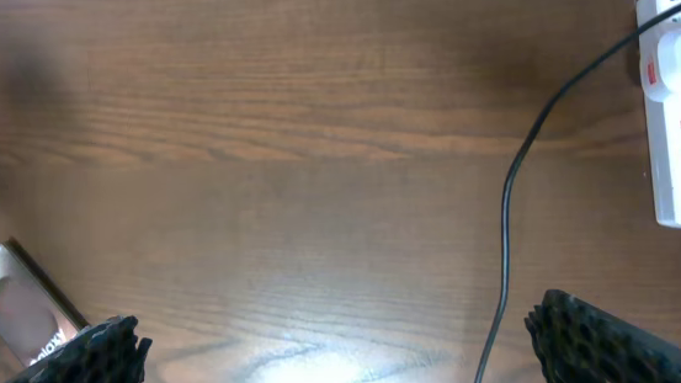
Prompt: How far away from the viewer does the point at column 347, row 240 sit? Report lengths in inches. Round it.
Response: 15 in

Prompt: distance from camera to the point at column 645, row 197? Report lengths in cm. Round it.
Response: 35 cm

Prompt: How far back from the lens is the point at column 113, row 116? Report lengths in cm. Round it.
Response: 44 cm

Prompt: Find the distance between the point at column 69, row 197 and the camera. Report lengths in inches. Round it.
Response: 17 in

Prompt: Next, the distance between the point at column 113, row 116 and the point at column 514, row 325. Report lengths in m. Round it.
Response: 0.46 m

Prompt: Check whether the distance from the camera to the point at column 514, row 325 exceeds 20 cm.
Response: Yes

